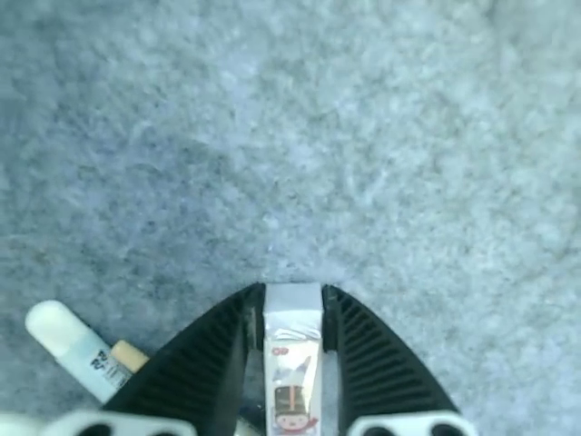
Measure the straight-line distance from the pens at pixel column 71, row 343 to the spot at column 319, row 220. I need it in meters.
The distance from the pens at pixel column 71, row 343 to the spot at column 319, row 220 is 0.080 m.
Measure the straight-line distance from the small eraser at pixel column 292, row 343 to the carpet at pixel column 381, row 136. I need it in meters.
The distance from the small eraser at pixel column 292, row 343 to the carpet at pixel column 381, row 136 is 0.059 m.
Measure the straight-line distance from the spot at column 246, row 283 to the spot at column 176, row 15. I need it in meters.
The distance from the spot at column 246, row 283 to the spot at column 176, row 15 is 0.072 m.
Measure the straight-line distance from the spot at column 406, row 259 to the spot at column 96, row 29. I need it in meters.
The distance from the spot at column 406, row 259 to the spot at column 96, row 29 is 0.098 m.
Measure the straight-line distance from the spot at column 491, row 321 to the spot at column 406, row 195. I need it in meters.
The distance from the spot at column 491, row 321 to the spot at column 406, row 195 is 0.049 m.
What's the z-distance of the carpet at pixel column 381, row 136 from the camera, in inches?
Along the camera's viewing axis, the carpet at pixel column 381, row 136 is 4.1 in out.
